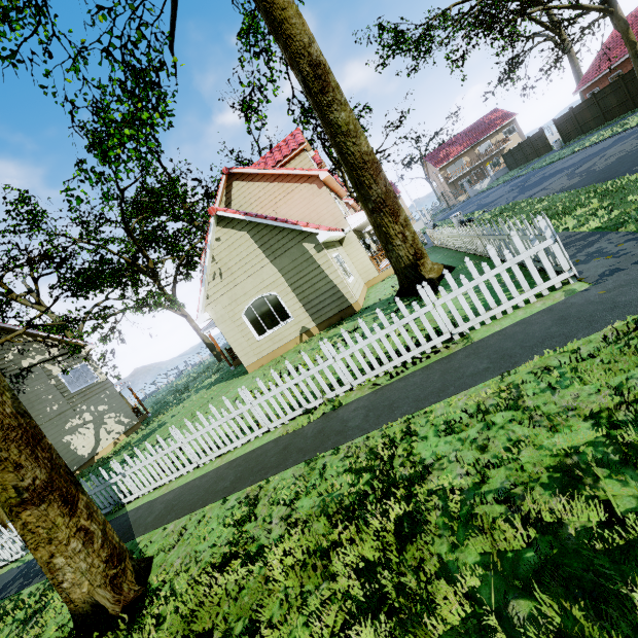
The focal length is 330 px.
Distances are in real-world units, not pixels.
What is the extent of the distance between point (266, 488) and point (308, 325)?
31.2ft

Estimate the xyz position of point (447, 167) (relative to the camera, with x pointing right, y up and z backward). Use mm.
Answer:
(21380, 25354, -54666)

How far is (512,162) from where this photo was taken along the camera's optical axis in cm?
4222

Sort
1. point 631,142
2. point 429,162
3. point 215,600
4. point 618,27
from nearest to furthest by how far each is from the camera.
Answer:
point 215,600 < point 631,142 < point 618,27 < point 429,162

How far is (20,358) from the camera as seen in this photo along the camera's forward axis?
1821 centimetres

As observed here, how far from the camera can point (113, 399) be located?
70.8 ft

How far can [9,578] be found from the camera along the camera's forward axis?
8.19 m

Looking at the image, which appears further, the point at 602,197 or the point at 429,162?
the point at 429,162

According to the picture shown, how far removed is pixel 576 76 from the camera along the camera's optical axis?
4467 cm

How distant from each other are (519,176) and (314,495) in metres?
36.3

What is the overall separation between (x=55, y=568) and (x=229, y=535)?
2012mm

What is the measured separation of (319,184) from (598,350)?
16.0 m

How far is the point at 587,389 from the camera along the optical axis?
304 centimetres

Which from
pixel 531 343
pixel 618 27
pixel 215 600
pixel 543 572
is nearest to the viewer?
pixel 543 572

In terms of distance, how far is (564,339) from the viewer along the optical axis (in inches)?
153

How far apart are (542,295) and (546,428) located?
10.1 feet

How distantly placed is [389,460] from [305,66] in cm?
954

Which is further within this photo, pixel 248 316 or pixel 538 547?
pixel 248 316

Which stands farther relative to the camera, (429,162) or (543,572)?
(429,162)

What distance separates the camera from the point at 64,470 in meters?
4.28

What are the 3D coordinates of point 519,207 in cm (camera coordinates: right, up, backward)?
(863, 482, -1411)

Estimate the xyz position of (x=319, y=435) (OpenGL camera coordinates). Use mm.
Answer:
(10, -1869, -5289)

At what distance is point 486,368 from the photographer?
4.27 meters
